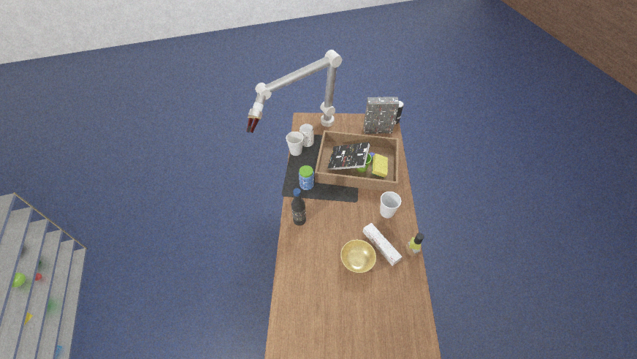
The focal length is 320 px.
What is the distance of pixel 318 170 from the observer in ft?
5.307

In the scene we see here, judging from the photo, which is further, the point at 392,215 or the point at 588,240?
the point at 588,240

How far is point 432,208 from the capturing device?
239.5 cm

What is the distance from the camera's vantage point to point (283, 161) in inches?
105.20

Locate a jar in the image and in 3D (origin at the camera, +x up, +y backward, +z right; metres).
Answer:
(306, 178), at (0.008, -1.517, -0.057)

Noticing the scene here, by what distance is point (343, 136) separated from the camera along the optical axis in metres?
1.744

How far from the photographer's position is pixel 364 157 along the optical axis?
155.2 centimetres

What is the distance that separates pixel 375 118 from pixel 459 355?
1.396 m

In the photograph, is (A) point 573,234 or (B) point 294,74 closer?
(B) point 294,74

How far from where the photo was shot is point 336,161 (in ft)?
5.362

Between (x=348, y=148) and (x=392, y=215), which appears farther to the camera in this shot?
(x=348, y=148)

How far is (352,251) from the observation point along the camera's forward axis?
1391mm

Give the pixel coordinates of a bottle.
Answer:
(298, 208)

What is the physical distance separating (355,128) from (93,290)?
192.3cm

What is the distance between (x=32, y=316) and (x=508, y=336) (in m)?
2.600

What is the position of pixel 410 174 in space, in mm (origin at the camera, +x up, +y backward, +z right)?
(42, -2588, 740)

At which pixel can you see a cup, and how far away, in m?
(389, 202), 1.507 m

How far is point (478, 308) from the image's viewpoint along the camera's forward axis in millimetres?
1959

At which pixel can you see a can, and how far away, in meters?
(307,134), 1.694 meters

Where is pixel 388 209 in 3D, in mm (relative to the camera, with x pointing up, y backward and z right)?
(-131, -1423, 307)

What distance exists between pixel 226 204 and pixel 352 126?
3.797ft
